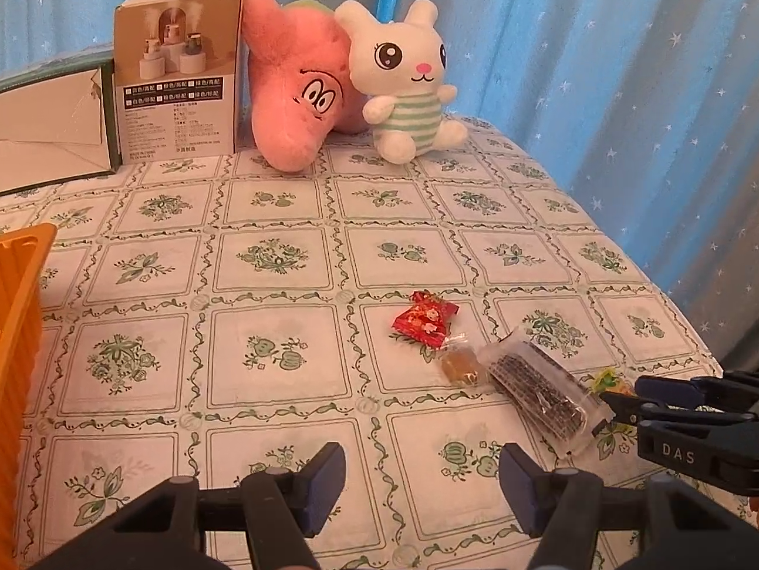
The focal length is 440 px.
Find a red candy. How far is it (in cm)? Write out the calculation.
Position in the image: (427, 322)
Opposite edges: (408, 309), (448, 328)
Apparent span = √((448 - 408)² + (328 - 309)²) = 44 px
Physical span ≈ 2.8 cm
Depth = focal length × physical span / apparent span = 440 × 2.8 / 44 = 28.0 cm
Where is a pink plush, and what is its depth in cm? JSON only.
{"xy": [303, 94], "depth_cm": 39.1}
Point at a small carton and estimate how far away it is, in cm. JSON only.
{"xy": [178, 64], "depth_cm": 31.9}
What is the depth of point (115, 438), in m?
0.195
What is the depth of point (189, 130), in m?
0.377
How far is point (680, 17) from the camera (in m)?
0.492
